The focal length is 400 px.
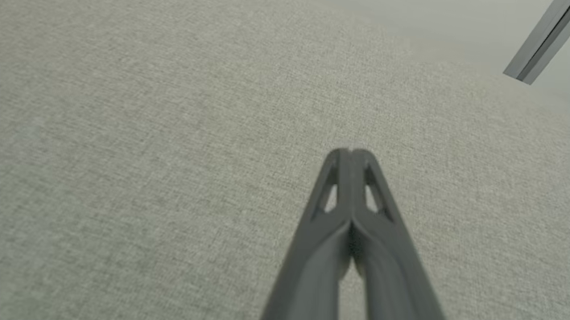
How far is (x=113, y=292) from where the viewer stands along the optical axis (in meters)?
0.158

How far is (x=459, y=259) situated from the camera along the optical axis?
0.192 metres

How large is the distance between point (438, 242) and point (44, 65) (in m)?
0.229

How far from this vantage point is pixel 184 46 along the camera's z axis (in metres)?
0.270

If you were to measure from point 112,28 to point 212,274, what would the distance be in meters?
0.184

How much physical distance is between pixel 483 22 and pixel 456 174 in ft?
1.704

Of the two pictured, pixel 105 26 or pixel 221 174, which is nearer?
pixel 221 174

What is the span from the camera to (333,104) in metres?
0.260

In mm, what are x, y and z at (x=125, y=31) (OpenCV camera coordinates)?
(-100, -83, 270)

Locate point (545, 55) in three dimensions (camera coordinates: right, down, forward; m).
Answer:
(0.467, -0.189, 0.631)

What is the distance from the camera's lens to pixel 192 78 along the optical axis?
0.247 meters

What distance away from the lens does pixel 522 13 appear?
595 mm

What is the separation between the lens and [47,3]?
0.277 meters

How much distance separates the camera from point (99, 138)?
0.203 meters

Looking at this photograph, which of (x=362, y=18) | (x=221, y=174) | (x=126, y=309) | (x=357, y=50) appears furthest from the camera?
(x=362, y=18)

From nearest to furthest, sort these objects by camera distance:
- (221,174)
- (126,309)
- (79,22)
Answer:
(126,309)
(221,174)
(79,22)

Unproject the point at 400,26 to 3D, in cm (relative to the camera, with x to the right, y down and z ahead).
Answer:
(20.7, -24.2, 68.1)

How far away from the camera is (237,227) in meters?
0.183

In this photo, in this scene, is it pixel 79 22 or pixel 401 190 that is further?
pixel 79 22

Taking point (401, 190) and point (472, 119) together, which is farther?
point (472, 119)

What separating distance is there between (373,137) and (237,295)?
12.7cm
